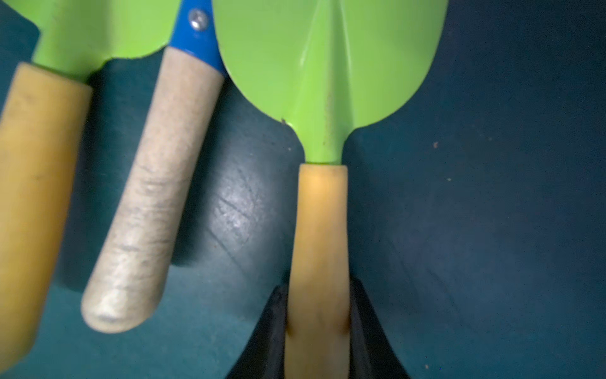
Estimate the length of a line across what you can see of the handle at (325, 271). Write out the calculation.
True span ≈ 2.1 cm
Opposite edges: (291, 271), (348, 271)
Span in the image = 348 - 291 = 57 px
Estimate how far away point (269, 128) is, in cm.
8.3
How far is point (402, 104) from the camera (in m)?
0.077
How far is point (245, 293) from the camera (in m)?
0.097
